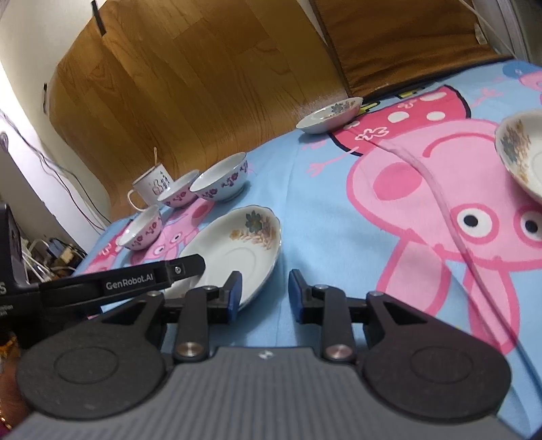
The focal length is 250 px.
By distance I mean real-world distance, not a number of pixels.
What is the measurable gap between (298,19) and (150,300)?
53.6 centimetres

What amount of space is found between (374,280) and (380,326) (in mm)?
74

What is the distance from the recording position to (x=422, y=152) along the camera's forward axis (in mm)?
186

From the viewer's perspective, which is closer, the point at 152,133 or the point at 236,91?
the point at 236,91

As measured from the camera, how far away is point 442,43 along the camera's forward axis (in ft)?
1.065

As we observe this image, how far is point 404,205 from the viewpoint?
0.519 feet

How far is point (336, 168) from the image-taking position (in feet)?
0.822

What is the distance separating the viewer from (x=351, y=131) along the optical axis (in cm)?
31.0

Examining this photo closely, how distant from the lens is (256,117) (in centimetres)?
53.4

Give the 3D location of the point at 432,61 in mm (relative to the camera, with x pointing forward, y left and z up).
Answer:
(343, -333, 308)

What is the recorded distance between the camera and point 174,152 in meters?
0.621

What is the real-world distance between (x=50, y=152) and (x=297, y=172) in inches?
36.54

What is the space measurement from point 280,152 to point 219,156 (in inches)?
8.68

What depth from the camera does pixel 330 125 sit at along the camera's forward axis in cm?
33.5

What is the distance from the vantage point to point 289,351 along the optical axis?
0.056 m

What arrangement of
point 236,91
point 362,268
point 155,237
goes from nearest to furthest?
point 362,268
point 155,237
point 236,91

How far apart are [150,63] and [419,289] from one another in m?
0.648

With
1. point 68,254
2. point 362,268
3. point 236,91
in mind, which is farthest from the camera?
point 68,254

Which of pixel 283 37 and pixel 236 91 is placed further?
pixel 236 91

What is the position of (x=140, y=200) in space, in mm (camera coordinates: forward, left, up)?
(617, 329, 45)

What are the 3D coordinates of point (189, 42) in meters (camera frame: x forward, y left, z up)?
(0.439, 0.161, 0.382)

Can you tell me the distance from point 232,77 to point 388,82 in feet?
1.069

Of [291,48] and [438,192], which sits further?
[291,48]
